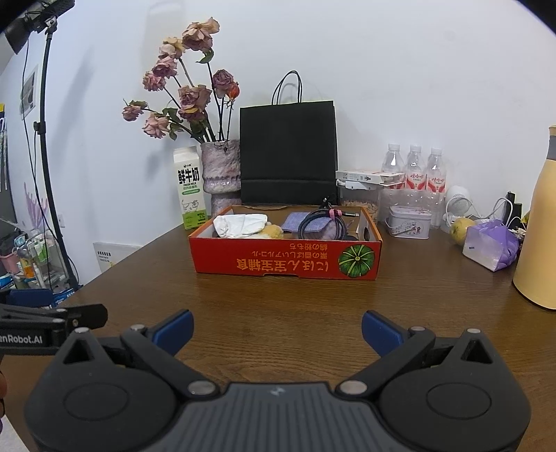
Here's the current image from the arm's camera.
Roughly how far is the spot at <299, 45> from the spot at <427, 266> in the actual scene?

68.3 centimetres

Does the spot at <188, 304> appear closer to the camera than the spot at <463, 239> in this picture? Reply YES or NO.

YES

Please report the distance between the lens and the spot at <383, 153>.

64.8 centimetres

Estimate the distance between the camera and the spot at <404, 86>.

54.9 centimetres

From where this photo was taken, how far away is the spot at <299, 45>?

57.7 centimetres

